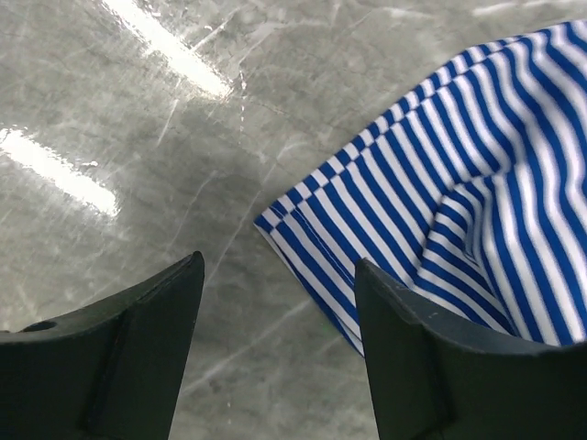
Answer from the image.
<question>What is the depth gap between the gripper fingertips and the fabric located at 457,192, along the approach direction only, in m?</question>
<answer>Around 0.044 m forward.</answer>
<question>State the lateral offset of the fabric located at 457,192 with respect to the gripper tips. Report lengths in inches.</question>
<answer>About 3.4 in to the right.</answer>
